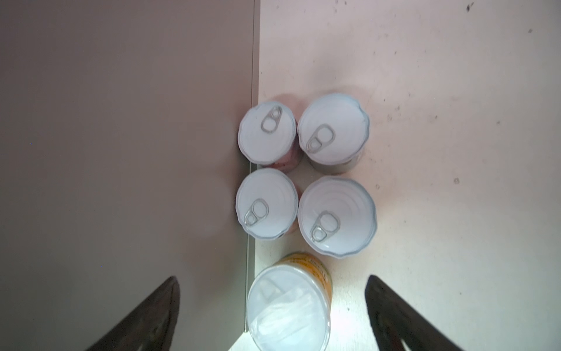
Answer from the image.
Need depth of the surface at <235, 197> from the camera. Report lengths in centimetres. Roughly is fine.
about 24 cm

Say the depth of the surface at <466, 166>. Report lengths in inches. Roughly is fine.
about 8 in

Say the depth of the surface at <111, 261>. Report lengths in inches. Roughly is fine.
about 4 in

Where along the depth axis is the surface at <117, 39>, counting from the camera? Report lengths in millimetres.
about 116 mm

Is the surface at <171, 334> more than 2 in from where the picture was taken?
yes

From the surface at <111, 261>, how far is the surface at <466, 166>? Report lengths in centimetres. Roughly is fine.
about 33 cm

